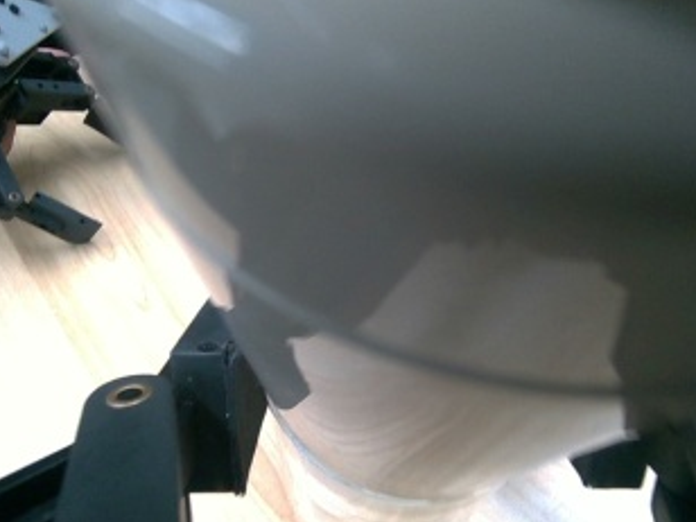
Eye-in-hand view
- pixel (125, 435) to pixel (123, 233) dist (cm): 28
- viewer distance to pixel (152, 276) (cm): 29
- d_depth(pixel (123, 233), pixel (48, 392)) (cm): 7
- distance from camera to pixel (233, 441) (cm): 7
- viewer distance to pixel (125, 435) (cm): 6
